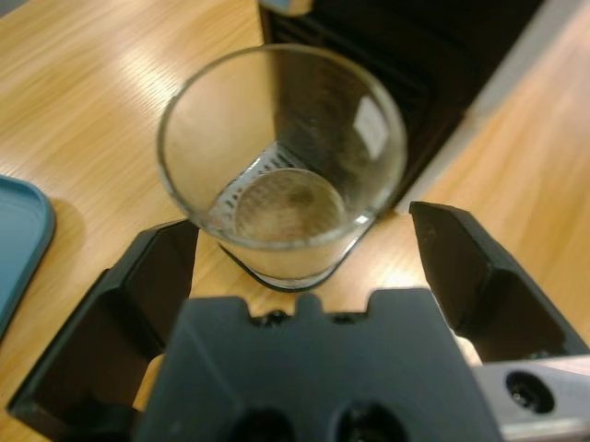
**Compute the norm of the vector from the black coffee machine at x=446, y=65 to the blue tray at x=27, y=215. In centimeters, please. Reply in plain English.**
That's roughly 24.7 centimeters.

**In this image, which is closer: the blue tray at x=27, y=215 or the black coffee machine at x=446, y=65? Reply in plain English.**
The black coffee machine.

